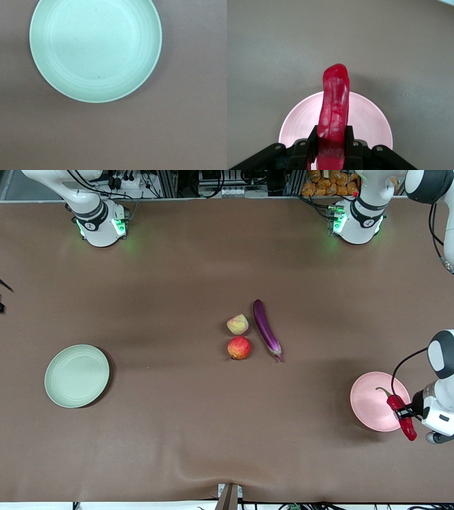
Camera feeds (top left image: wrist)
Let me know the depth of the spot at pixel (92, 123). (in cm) 58 cm
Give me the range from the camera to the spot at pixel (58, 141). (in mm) 585 mm
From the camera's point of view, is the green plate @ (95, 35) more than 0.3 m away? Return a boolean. true
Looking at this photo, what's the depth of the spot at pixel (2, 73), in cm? 56 cm
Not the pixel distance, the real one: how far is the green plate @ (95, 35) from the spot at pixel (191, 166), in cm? 31 cm
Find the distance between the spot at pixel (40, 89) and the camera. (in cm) 56 cm
